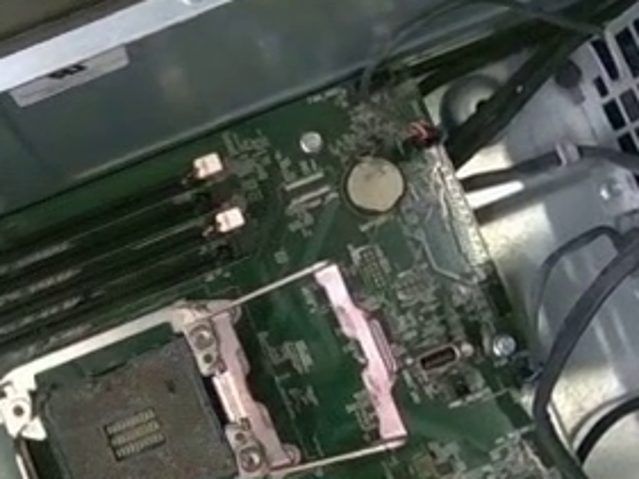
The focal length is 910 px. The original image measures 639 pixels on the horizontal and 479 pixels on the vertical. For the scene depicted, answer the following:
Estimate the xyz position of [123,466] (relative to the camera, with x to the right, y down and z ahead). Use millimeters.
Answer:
(-69, 80, 310)

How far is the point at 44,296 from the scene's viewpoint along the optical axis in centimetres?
31.5

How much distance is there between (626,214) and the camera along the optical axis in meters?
0.362

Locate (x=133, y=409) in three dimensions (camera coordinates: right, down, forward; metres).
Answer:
(-0.066, 0.061, 0.313)

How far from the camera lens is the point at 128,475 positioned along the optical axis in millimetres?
310

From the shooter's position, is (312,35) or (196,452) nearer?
(312,35)

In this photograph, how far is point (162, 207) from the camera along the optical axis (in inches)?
12.74

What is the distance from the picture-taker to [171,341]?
318 millimetres

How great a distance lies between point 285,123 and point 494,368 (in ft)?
0.382

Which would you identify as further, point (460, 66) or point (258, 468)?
point (460, 66)

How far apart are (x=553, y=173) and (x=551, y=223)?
0.064ft

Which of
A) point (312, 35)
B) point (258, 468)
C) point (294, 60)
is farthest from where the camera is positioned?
point (258, 468)

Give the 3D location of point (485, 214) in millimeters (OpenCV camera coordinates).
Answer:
(62, -9, 358)

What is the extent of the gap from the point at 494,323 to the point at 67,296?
0.507ft

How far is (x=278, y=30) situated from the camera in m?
0.248

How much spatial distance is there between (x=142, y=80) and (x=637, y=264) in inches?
5.91

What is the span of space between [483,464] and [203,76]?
6.75 inches

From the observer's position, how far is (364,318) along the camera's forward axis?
11.06 inches

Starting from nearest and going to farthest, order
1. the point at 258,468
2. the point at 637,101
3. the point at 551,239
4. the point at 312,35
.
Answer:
the point at 312,35, the point at 258,468, the point at 637,101, the point at 551,239

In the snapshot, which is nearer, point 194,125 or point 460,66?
point 194,125

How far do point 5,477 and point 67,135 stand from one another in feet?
0.427

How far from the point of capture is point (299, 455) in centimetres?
32.3

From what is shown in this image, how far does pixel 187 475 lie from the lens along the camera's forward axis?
0.313 metres
